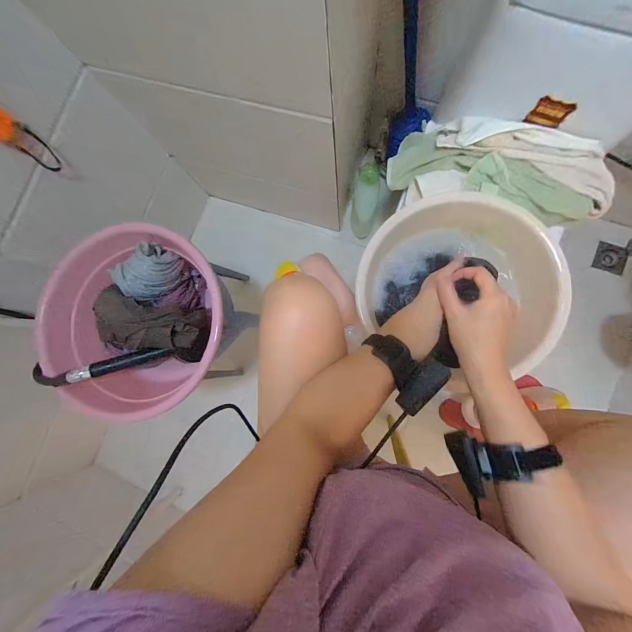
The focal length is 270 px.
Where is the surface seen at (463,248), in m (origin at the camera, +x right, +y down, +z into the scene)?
(0.300, -0.136, 0.552)

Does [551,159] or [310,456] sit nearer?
[310,456]

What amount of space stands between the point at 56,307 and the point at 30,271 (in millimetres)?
361

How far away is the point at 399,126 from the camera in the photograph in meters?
0.845

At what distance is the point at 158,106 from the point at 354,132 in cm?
59.1

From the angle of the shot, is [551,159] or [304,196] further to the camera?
[304,196]

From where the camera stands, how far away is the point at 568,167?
20.65 inches

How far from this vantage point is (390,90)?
31.90 inches

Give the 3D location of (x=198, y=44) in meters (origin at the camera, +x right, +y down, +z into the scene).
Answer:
(-0.348, -0.804, 0.806)

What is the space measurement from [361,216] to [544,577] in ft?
2.848

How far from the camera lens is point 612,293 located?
1110mm

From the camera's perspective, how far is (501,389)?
317mm

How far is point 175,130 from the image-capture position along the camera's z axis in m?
0.875

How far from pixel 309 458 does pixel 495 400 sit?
0.222m

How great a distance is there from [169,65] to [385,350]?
101.8 cm

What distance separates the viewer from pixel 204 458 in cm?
53.4

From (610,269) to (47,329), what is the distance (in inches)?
66.72

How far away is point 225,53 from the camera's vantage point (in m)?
0.853

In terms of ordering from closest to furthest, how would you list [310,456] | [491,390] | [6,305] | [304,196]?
1. [310,456]
2. [491,390]
3. [6,305]
4. [304,196]

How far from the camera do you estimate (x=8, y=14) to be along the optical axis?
1.718ft

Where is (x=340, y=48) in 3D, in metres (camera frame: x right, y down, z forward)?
(0.068, -0.734, 0.746)

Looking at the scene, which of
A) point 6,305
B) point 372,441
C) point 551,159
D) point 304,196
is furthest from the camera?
point 304,196

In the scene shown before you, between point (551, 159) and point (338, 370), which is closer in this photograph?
point (338, 370)
